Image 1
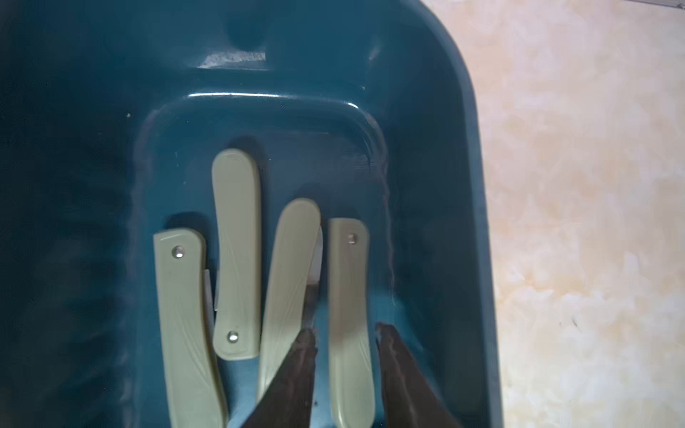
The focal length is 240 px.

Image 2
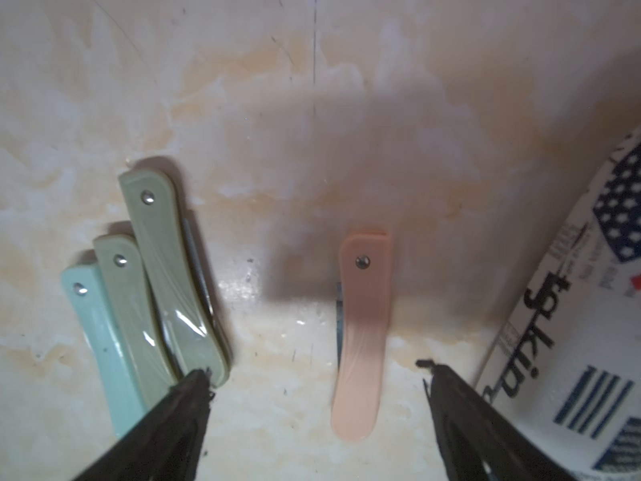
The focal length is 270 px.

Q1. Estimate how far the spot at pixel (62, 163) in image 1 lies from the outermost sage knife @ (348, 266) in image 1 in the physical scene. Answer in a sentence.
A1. The estimated distance from the spot at pixel (62, 163) in image 1 to the outermost sage knife @ (348, 266) in image 1 is 0.128 m.

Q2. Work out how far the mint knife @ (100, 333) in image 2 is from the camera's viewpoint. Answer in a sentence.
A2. Looking through the camera, the mint knife @ (100, 333) in image 2 is about 0.128 m away.

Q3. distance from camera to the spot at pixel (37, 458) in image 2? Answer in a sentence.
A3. The camera sees the spot at pixel (37, 458) in image 2 at a depth of 0.166 m.

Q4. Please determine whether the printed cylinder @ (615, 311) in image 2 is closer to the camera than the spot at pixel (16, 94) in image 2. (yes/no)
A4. yes

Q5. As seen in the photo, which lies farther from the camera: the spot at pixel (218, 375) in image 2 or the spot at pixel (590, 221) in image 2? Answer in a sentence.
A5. Of the two, the spot at pixel (218, 375) in image 2 and the spot at pixel (590, 221) in image 2, the farther is the spot at pixel (218, 375) in image 2.

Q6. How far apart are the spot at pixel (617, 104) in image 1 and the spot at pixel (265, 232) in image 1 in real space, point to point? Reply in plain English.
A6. Straight-line distance, the spot at pixel (617, 104) in image 1 to the spot at pixel (265, 232) in image 1: 0.275 m.

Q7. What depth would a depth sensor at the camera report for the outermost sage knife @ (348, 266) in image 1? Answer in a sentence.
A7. The outermost sage knife @ (348, 266) in image 1 has a depth from the camera of 0.130 m.

